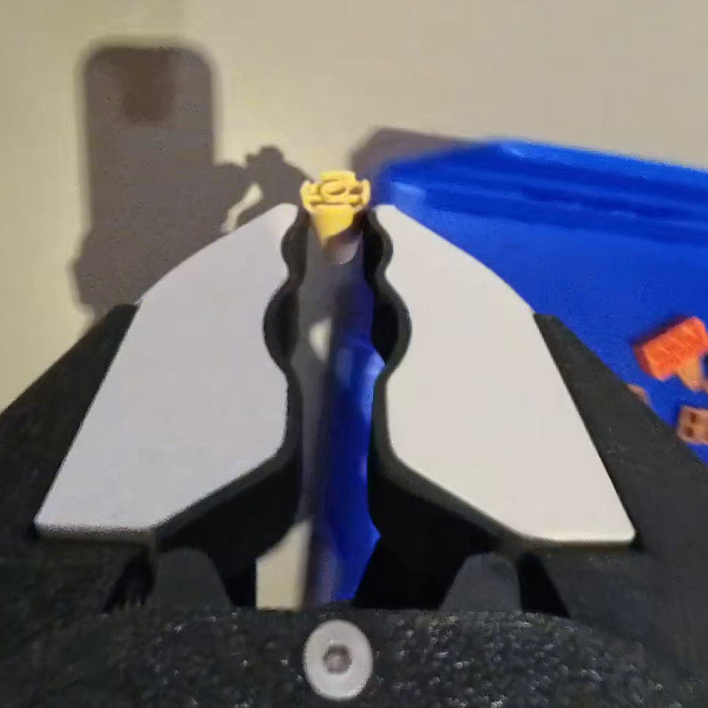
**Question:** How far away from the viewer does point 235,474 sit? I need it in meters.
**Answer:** 0.072 m.

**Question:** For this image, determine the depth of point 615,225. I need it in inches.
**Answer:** 10.2 in.

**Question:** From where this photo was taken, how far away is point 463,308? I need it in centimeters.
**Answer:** 9.7 cm.

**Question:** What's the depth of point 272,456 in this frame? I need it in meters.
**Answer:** 0.075 m.

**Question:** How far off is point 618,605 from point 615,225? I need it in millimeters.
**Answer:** 229 mm.

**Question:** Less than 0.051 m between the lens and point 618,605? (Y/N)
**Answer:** N.

